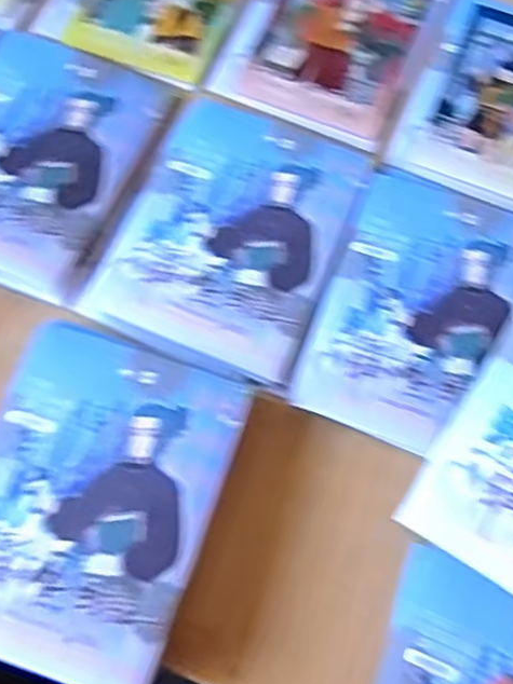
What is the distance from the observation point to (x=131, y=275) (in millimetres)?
408

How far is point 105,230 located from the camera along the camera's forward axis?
1.365 feet

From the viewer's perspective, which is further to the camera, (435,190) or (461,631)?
(435,190)

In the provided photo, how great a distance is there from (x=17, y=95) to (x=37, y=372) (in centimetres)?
17.0

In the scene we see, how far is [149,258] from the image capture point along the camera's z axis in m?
0.411

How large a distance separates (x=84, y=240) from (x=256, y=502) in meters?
0.163

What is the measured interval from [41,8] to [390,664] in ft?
1.366

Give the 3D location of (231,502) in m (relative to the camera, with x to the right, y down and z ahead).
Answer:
(-0.012, 0.077, 0.379)

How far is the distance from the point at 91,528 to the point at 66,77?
258 mm

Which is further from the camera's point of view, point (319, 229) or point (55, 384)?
point (319, 229)

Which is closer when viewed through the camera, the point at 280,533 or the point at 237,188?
the point at 280,533

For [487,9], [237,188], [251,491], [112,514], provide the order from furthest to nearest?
1. [487,9]
2. [237,188]
3. [251,491]
4. [112,514]

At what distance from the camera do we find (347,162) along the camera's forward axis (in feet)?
1.420

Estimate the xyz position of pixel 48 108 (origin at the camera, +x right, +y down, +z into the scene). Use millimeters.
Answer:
(-118, -132, 436)

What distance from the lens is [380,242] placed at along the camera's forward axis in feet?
1.354

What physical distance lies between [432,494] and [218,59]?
0.966ft

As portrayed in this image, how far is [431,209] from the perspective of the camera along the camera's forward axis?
422mm

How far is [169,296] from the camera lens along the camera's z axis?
40.3cm

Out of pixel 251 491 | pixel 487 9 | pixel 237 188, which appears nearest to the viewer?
pixel 251 491

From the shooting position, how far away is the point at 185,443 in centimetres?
36.2

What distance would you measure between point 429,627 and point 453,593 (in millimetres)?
19

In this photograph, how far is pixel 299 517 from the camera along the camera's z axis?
378 mm

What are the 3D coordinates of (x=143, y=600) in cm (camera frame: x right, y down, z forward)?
(-4.8, 10.9, 33.5)
